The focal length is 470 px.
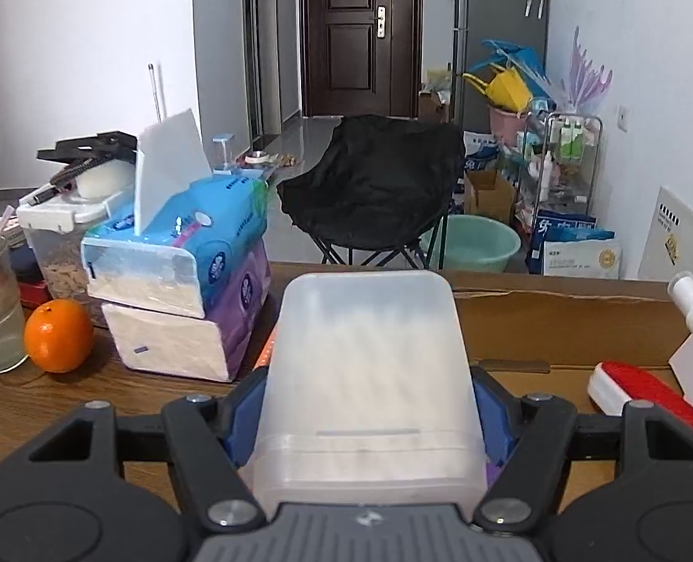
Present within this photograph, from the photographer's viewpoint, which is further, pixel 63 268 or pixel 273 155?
pixel 273 155

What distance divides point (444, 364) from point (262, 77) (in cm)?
384.9

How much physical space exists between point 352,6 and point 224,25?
6.050 feet

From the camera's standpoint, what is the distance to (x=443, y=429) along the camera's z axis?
10.1cm

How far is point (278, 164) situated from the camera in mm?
3005

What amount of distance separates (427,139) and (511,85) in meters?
1.057

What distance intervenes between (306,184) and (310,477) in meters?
1.479

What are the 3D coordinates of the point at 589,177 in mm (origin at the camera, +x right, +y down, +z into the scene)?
(1007, -427, 1727)

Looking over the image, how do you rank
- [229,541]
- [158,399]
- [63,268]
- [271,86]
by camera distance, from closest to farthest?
[229,541] < [158,399] < [63,268] < [271,86]

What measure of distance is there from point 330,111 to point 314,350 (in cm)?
469.3

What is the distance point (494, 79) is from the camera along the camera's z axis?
226.5 centimetres

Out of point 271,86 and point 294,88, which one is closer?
point 271,86

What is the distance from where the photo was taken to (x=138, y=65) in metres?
2.302

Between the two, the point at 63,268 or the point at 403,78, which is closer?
the point at 63,268

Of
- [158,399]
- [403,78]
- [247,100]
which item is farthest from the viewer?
[403,78]

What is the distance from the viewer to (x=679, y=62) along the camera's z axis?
1012 millimetres

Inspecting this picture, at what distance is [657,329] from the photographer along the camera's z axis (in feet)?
1.016

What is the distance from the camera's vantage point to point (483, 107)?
8.531 feet

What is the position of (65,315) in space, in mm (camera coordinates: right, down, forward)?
(-232, 30, 335)

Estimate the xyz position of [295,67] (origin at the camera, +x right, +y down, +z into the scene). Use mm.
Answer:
(-509, -2052, 4182)

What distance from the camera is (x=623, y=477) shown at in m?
0.062

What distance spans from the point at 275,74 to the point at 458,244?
100.98 inches

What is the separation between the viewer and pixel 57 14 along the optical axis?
215.3 cm
